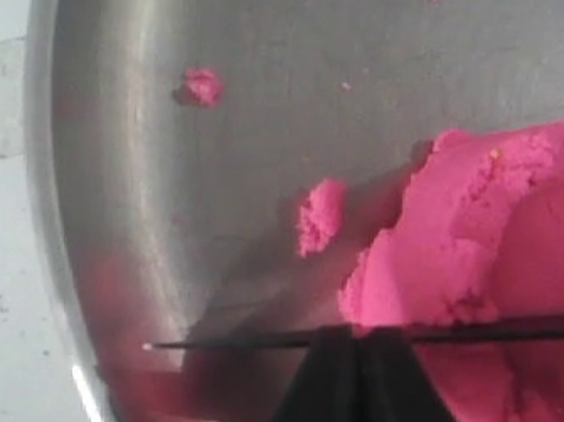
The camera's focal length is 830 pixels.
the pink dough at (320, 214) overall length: 1.4 cm
